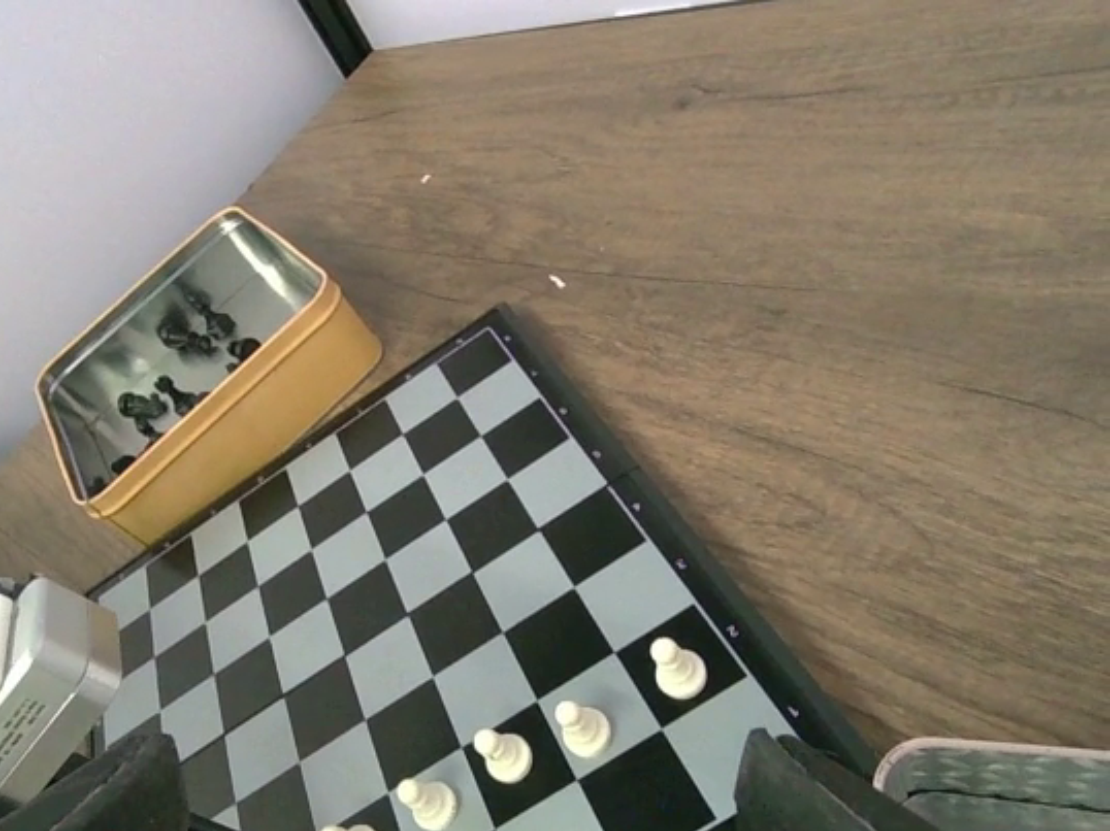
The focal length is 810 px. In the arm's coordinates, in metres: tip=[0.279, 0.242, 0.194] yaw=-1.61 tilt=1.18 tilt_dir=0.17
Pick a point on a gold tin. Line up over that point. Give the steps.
Gold tin: pixel (248, 413)
Where the gripper would land: below the image
Error right in the image: about -0.193 m
Error up in the image: about 0.274 m
Image right, in the arm's axes = (cos(yaw), sin(yaw)) = (cos(-1.61), sin(-1.61)) = (-0.039, -0.999)
Image up, in the arm's axes = (-sin(yaw), cos(yaw)) = (0.999, -0.039)
Move = error right * image right + error up * image up = -0.193 * (-0.039, -0.999) + 0.274 * (0.999, -0.039) = (0.281, 0.182) m
New position = tip + move = (0.279, 0.242) + (0.281, 0.182) = (0.560, 0.424) m
Distance to move = sqrt(0.281^2 + 0.182^2) = 0.335 m
Already lined up (within 0.02 m)? 0.335 >= 0.02, so no
